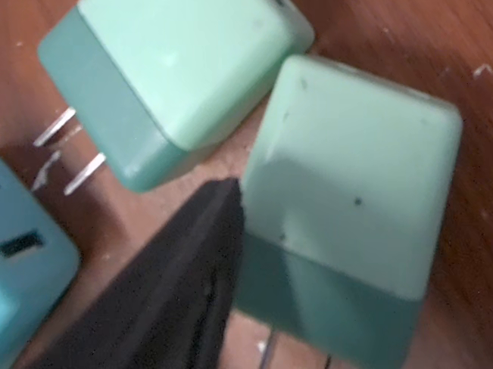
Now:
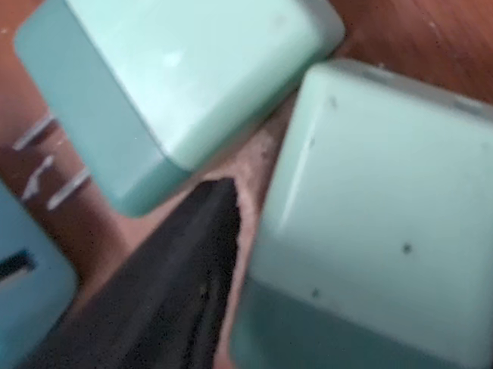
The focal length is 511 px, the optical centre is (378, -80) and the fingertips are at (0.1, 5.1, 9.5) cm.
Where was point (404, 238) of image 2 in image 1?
[355, 194]
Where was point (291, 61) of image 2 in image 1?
[269, 55]
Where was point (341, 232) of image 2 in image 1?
[305, 188]
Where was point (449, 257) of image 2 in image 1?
[392, 209]
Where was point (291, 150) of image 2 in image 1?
[268, 124]
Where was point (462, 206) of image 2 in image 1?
[403, 168]
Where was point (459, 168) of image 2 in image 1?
[401, 138]
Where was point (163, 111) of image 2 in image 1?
[165, 101]
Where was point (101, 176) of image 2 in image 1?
[113, 157]
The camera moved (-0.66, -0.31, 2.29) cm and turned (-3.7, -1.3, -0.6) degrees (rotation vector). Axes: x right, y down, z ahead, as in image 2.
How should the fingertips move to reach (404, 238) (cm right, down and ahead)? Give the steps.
Same point in image 1: (355, 194)
Lens distortion: small
Without the rotation = (355, 194) rotated by (3.7, 1.3, 0.6) degrees = (365, 152)
Disparity in y = 152 - 238 = -86 px
Pixels from centre = 152 - (-80) = 232 px
Depth = (focal length * move down - pixels from centre * move ahead) / disparity = (511 * (-0.31) - 232 * 2.29) / (-86) = (-158.41 - 531.28) / (-86) = -689.69 / (-86) = 8.0 cm
Right of the camera ≈ 0.4 cm
Down from the camera ≈ 4.7 cm
From the fingertips = (right, down, depth) - fingertips = (0.4, 4.7, 8.0) - (0.1, 5.1, 9.5) = (0.3, -0.4, -1.5) cm
If I closed now, would that point be between the fingertips? maybe
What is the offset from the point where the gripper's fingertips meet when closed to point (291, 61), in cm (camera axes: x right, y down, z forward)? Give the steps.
Same point in image 1: (269, 55)
Lens distortion: small
Without the rotation = (269, 55) rotated by (3.7, 1.3, 0.6) degrees = (281, 19)
Disparity in y = 19 - 61 = -42 px
Pixels from centre = 19 - (-80) = 99 px
Depth = (focal length * move down - pixels from centre * move ahead) / disparity = (511 * (-0.31) - 99 * 2.29) / (-42) = (-158.41 - 226.71) / (-42) = -385.12 / (-42) = 9.2 cm
Right of the camera = (x - centre x) * depth / focal length = (291 - 378) * 9.2 / 511 = -1.6 cm
Down from the camera = (y - centre y) * depth / focal length = (61 - (-80)) * 9.2 / 511 = 2.5 cm
From the fingertips = (right, down, depth) - fingertips = (-1.6, 2.5, 9.2) - (0.1, 5.1, 9.5) = (-1.7, -2.6, -0.3) cm
If I closed now, would that point be between the fingertips? no
